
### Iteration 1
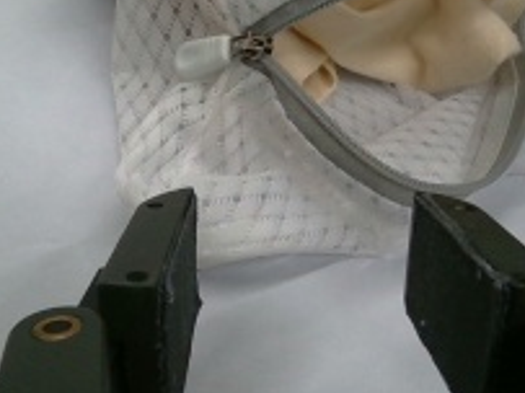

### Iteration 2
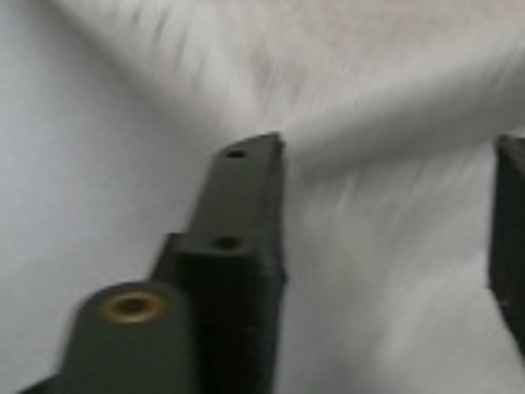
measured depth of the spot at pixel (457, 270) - 16.7 centimetres
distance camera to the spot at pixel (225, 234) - 8.2 centimetres
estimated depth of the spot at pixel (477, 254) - 17.1 centimetres
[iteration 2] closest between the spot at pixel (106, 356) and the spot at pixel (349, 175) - the spot at pixel (106, 356)
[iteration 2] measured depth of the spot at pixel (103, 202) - 16.2 centimetres
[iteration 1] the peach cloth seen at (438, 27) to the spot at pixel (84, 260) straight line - 12.7 centimetres
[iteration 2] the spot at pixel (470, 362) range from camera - 14.9 centimetres
